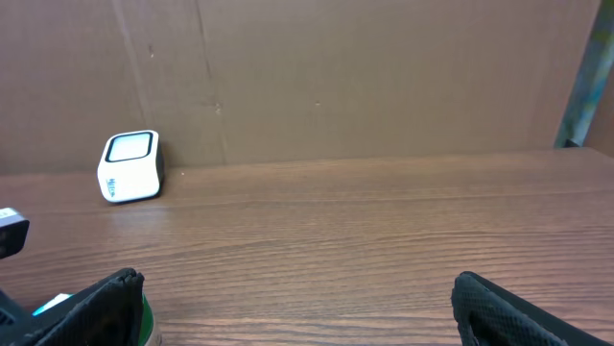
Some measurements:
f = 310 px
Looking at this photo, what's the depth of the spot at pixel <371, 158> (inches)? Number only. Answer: 25.1
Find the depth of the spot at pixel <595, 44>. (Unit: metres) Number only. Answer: 0.540
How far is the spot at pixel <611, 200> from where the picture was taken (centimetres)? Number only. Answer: 45.1
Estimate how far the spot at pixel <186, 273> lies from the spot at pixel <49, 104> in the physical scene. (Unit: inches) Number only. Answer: 19.8
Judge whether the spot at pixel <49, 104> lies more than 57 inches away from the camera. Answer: No
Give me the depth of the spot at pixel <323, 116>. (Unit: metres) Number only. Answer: 0.605
